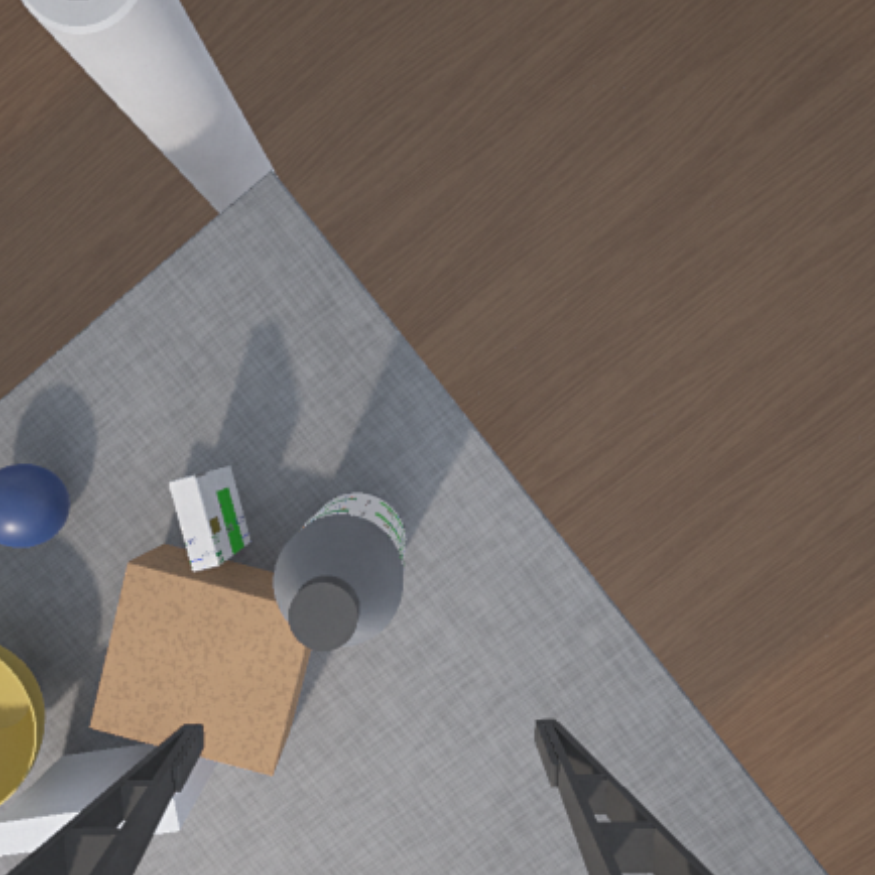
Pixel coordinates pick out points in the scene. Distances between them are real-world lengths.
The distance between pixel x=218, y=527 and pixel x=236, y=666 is 0.089 m.
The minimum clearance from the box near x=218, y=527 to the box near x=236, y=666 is 0.009 m.
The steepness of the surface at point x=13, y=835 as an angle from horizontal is 0 deg.
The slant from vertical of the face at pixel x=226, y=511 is 0 deg.
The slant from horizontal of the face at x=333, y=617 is 0 deg.
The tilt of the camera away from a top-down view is 3 deg.
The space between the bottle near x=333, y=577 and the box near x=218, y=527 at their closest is 0.044 m.
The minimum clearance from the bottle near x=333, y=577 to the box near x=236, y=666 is 0.009 m.
